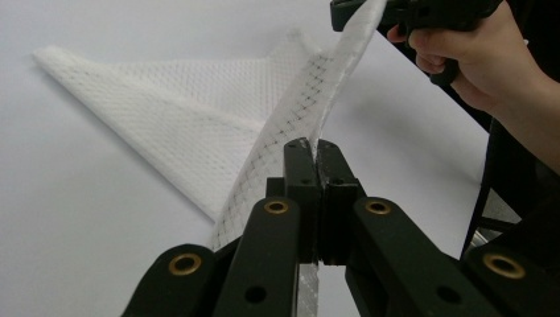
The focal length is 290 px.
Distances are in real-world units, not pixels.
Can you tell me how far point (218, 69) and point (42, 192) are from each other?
0.595 ft

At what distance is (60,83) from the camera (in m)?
0.218

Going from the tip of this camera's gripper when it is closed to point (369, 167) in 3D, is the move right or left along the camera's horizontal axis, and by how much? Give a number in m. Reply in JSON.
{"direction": "right", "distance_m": 0.087}

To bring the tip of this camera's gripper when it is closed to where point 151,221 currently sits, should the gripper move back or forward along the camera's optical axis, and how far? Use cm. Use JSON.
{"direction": "forward", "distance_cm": 8.5}

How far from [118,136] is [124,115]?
0.020 meters

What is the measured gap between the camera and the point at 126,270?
0.177 meters

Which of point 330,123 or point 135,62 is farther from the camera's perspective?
point 330,123

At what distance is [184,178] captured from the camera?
22.1 cm

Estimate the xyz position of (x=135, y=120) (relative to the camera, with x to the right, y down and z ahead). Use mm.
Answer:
(-115, -30, 227)

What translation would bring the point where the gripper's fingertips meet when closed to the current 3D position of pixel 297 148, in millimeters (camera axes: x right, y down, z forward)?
(-3, -6, 4)

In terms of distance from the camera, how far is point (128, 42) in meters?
0.264

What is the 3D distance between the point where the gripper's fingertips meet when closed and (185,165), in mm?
143

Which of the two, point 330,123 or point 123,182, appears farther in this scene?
point 330,123

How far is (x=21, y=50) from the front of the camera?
0.219 m

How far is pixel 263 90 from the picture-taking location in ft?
0.992

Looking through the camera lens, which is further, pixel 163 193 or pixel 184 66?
pixel 184 66

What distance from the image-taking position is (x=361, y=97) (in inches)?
14.50

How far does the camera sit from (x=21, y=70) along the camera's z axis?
0.694ft

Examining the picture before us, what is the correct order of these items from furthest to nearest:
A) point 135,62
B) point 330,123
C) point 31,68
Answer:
point 330,123
point 135,62
point 31,68

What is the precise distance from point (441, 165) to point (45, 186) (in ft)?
1.322

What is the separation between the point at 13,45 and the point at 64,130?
8.4cm

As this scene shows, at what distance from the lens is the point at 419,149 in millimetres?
363

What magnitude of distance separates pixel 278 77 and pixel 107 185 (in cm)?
20.4

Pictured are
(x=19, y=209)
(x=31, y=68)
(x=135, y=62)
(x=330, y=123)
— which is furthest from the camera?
(x=330, y=123)

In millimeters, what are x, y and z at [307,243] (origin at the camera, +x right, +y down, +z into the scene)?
(8, 25, 83)

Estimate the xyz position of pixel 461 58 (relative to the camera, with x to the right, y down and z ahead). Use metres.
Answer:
(0.163, -0.090, 0.255)

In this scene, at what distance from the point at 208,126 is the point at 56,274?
146mm
